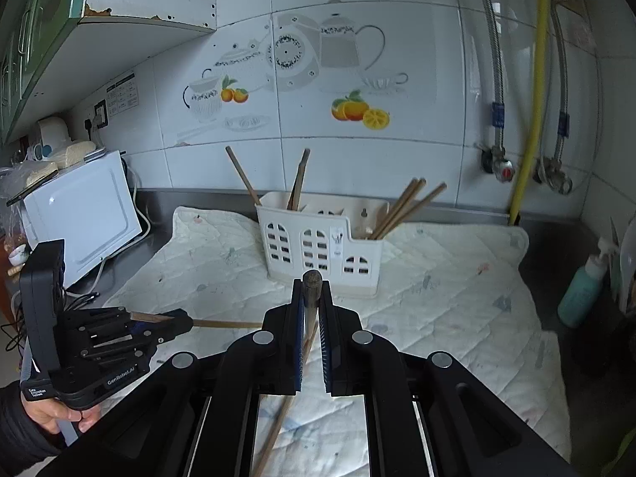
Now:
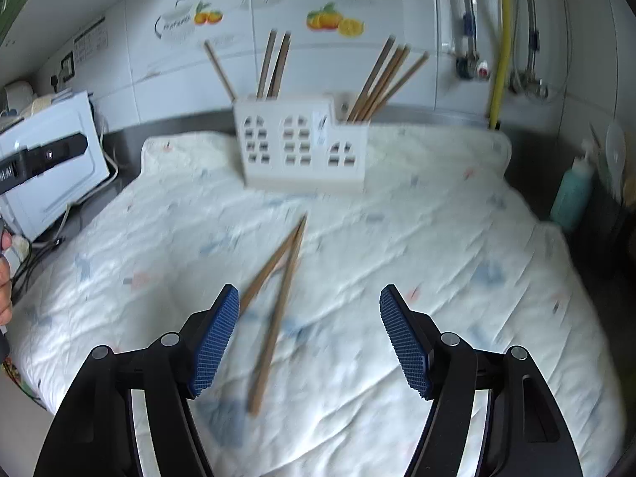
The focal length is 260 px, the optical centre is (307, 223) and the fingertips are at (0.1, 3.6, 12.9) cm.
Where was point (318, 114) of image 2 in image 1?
[335, 230]
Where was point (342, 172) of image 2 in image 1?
[356, 278]
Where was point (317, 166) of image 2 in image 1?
[333, 272]
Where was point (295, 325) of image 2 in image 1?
[294, 423]
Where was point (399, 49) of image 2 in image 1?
[415, 182]
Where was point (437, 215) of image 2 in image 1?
[439, 325]
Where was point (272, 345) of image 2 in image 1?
[275, 436]
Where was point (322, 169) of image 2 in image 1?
[338, 275]
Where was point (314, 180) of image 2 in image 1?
[329, 283]
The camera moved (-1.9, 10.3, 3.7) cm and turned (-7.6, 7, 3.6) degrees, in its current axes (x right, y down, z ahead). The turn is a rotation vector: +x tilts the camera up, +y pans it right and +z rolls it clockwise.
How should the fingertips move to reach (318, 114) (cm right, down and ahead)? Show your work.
Match in image 1: (335, 230)
Lens distortion: too large to triangulate
Depth ≈ 31.6 cm
Right of the camera ≈ 1.4 cm
Down from the camera ≈ -14.1 cm
Offset = (right, down, depth) - fingertips = (1.4, -14.1, 31.6) - (0.1, 3.6, 12.9) = (1.3, -17.7, 18.7) cm
Would closing now pinch that exact spot? no
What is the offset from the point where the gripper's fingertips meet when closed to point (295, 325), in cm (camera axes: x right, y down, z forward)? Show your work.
Match in image 1: (294, 423)
Lens distortion: too large to triangulate
Depth ≈ 20.6 cm
Right of the camera ≈ -1.0 cm
Down from the camera ≈ 8.6 cm
Offset = (right, down, depth) - fingertips = (-1.0, 8.6, 20.6) - (0.1, 3.6, 12.9) = (-1.1, 5.0, 7.7) cm
Would closing now pinch that exact spot? no
